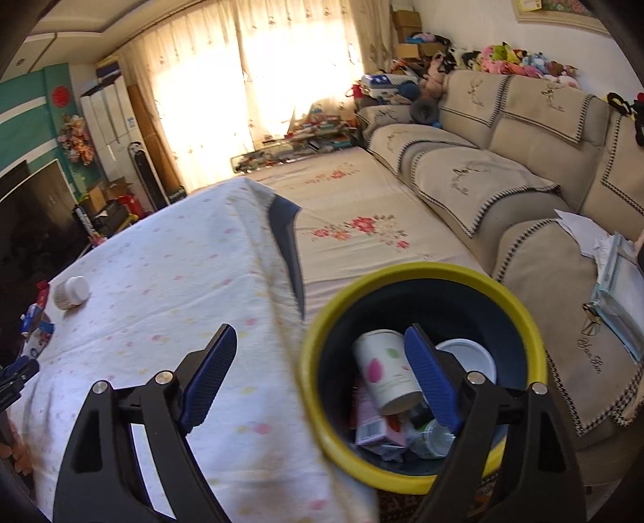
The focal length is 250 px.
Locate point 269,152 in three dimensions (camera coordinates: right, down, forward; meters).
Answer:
(-0.509, -1.121, 2.290)

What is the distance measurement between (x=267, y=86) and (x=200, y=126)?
0.840 m

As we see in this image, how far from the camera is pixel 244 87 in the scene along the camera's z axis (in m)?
2.032

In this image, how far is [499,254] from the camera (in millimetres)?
668

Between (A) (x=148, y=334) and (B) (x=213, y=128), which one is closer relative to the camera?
(A) (x=148, y=334)

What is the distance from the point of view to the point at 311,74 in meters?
2.015

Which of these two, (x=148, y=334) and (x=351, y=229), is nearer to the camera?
(x=148, y=334)

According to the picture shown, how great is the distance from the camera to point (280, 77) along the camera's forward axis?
2003mm

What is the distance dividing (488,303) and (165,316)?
33.8 cm

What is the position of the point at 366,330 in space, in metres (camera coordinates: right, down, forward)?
(0.056, 0.079, 0.281)

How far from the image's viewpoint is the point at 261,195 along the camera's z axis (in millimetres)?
418

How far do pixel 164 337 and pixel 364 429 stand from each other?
0.778 feet

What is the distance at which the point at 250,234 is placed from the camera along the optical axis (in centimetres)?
29.2

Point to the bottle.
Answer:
(73, 292)

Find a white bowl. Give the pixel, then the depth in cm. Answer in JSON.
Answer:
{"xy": [467, 354], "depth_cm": 24.5}

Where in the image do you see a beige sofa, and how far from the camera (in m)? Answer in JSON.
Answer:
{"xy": [523, 193], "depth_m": 0.655}

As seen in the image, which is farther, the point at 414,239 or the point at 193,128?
the point at 193,128

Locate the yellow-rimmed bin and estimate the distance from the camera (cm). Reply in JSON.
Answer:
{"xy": [403, 274], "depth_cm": 26.4}

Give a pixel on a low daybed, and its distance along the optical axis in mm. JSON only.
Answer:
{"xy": [354, 209], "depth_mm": 1302}

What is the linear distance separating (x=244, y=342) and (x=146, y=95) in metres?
3.094

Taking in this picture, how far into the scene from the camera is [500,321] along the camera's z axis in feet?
0.678

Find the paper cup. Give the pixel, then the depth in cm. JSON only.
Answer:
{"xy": [387, 374], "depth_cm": 24.0}

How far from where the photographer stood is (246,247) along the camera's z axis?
26.5cm
